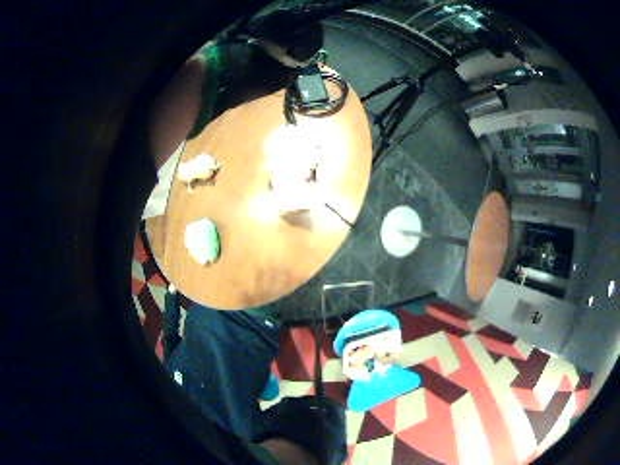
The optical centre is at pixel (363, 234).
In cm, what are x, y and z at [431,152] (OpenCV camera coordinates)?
(80.0, -97.6, 161.0)

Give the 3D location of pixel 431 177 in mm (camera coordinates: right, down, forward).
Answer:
(763, -647, 1620)

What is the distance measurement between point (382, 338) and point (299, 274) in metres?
0.622

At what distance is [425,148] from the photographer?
1587 mm

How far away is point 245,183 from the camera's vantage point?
0.894 feet

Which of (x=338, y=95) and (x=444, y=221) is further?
(x=444, y=221)

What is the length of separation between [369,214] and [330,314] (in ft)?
3.391

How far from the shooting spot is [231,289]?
0.921 ft

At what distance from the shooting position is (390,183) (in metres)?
1.493

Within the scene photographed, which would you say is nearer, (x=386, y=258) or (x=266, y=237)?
(x=266, y=237)

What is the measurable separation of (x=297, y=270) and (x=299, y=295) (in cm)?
115.2

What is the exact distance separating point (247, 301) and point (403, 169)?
164.4cm

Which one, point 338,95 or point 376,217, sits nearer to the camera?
point 338,95

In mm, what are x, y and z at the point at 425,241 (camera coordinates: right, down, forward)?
(670, 73, 1644)

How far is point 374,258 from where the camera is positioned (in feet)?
4.870

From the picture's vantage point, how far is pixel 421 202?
1596mm

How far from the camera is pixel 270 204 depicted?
11.98 inches

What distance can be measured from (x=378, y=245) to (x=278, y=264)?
1.216m

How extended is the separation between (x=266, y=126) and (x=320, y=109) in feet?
0.446

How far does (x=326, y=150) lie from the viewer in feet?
1.093

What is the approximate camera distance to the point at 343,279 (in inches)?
55.60
